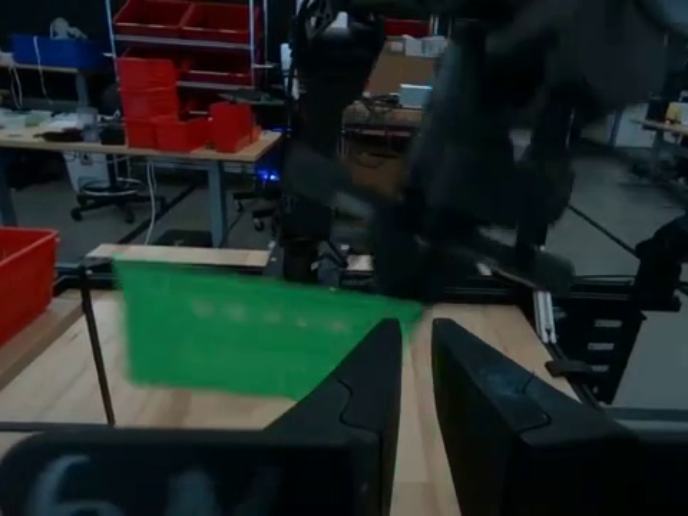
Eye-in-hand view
1. In the direction the gripper is pointing, how far off is the red basket located at column 0, row 300?
1: 107 millimeters
2: 200 millimeters
2
2. lateral offset of the red basket located at column 0, row 300 from the gripper fingers?
1: right by 280 millimeters
2: left by 280 millimeters
2
